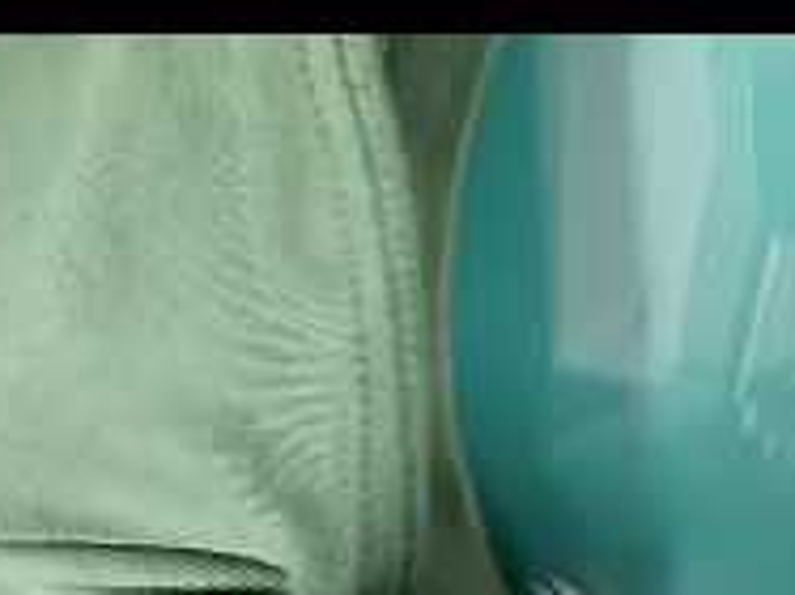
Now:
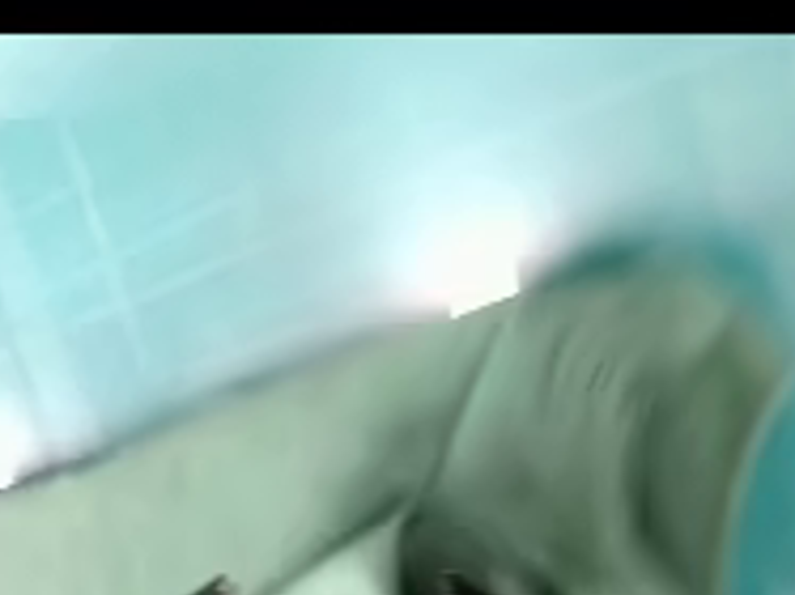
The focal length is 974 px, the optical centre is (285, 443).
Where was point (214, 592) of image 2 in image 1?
on the gripper
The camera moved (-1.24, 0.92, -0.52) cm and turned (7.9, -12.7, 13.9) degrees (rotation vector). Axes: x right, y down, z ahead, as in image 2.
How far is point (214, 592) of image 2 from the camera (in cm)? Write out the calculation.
In image 1: it moves with the camera, so can't triangulate
Estimated depth ≈ 18.6 cm
